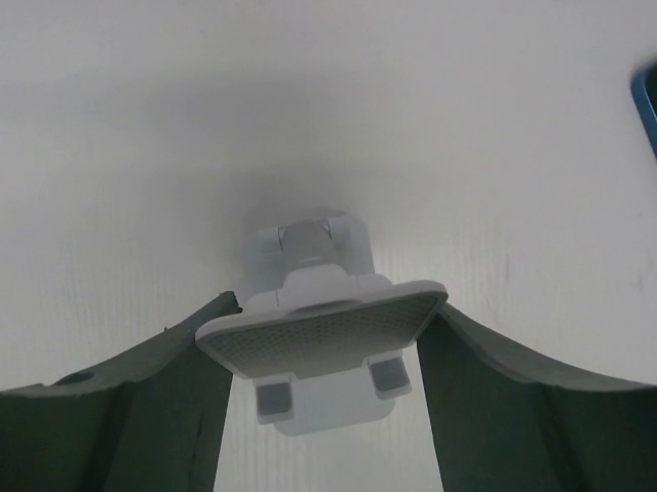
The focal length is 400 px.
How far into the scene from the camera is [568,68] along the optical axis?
0.229 m

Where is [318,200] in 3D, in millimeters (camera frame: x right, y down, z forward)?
(-6, -28, 220)

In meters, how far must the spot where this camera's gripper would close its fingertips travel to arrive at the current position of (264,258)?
0.074

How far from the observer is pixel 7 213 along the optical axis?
0.667ft

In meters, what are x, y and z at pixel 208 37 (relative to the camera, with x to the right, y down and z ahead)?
(-0.063, -0.112, 0.207)

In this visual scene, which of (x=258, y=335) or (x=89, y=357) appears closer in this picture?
(x=258, y=335)

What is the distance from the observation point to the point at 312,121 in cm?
21.6

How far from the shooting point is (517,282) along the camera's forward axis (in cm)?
23.6

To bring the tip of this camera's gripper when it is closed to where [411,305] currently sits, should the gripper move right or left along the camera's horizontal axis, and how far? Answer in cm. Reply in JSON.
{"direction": "right", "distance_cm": 2.2}

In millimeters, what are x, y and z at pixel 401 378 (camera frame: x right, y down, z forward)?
(29, 50, 158)

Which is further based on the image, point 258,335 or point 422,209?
point 422,209

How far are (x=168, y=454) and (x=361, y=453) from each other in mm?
177

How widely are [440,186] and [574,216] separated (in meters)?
0.085

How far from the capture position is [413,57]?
0.219 meters

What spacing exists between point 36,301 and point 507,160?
0.269 metres

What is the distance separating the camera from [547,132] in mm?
231

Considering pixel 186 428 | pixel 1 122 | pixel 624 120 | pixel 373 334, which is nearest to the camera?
pixel 186 428

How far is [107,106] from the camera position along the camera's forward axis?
204mm

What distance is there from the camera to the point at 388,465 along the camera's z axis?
23.6 cm

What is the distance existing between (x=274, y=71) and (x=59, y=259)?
0.151 m

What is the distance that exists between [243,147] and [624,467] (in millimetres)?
202

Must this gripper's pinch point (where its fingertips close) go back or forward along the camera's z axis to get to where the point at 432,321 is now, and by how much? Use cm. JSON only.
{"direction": "back", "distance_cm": 3.3}

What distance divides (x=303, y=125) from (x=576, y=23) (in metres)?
0.168

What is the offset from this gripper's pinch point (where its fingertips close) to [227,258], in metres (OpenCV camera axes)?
(-0.054, -0.014, 0.067)

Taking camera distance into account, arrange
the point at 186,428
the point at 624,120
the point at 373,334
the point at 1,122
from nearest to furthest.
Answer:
the point at 186,428
the point at 373,334
the point at 1,122
the point at 624,120

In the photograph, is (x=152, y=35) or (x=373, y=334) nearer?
(x=373, y=334)

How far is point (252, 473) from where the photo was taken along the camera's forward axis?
0.748 ft
